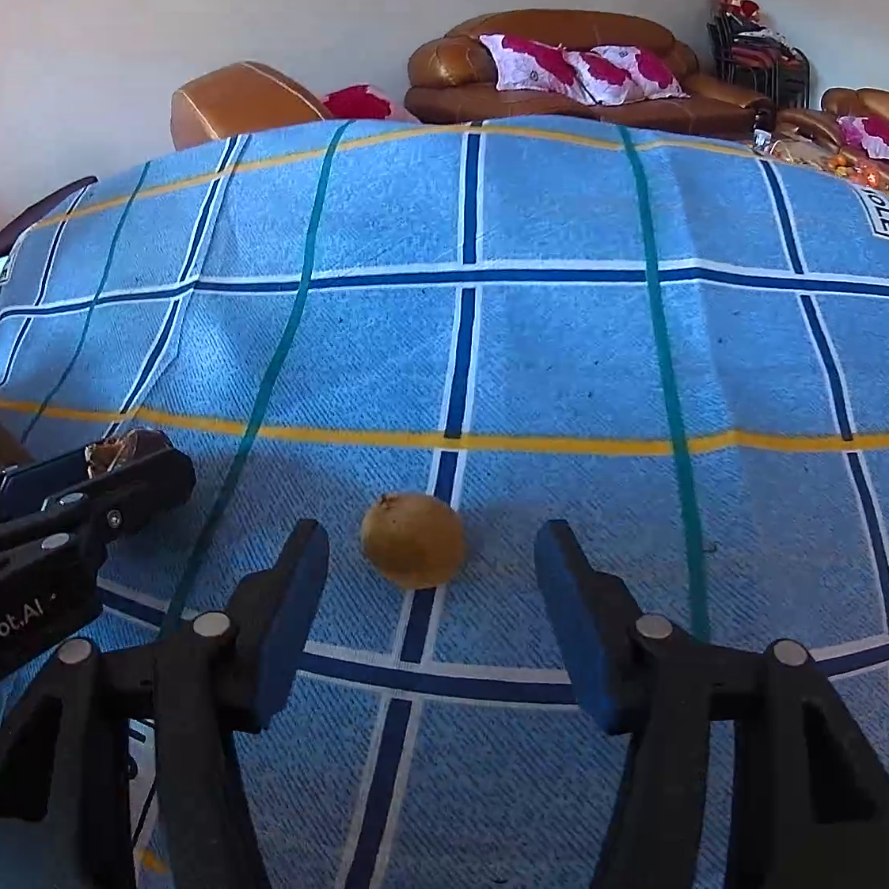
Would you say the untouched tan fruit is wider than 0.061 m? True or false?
False.

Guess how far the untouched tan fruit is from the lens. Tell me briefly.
It's roughly 0.120 m from the lens.

